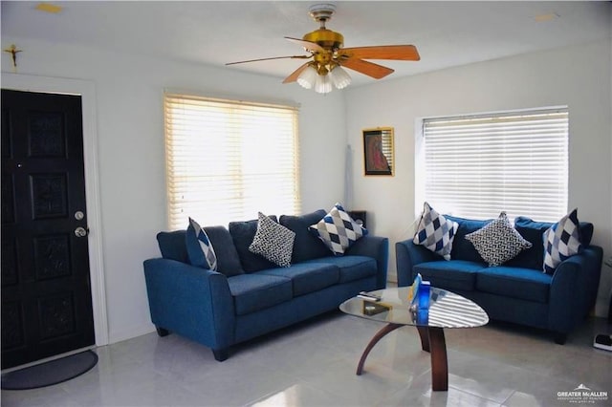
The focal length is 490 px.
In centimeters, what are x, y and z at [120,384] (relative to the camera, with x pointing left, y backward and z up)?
(120, -318, -117)

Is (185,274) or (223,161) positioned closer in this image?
(185,274)

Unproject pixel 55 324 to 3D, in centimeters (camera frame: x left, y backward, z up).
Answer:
(187, -368, -90)

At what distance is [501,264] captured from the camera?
425 cm

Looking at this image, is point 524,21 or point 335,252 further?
point 335,252

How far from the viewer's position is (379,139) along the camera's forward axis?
18.6ft

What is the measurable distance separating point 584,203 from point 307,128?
112 inches

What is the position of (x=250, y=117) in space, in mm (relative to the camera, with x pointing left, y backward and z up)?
(560, -4938, 866)

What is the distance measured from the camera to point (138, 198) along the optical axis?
4.13m

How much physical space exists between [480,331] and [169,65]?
3451 millimetres

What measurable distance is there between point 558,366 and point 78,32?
3.95m

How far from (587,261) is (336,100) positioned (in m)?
3.24

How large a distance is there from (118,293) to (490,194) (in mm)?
3635

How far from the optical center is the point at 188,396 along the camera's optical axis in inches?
118

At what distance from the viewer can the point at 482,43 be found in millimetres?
3998

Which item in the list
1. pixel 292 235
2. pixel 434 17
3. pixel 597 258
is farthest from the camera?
pixel 292 235

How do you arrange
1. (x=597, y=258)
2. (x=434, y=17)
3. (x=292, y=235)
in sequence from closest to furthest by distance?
(x=434, y=17)
(x=597, y=258)
(x=292, y=235)

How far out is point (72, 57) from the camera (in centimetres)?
373

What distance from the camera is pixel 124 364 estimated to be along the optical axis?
3523 millimetres

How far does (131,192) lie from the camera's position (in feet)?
13.4

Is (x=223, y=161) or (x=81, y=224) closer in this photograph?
(x=81, y=224)

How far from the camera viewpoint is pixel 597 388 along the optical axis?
9.64ft

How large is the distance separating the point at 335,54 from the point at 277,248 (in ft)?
6.60
